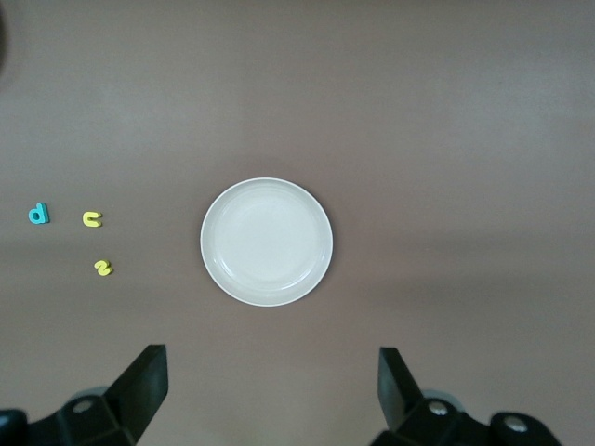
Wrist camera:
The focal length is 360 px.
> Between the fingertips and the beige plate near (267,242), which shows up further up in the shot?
the beige plate near (267,242)
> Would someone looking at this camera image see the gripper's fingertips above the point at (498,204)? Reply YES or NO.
NO
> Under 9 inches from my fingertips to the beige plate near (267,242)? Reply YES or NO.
NO
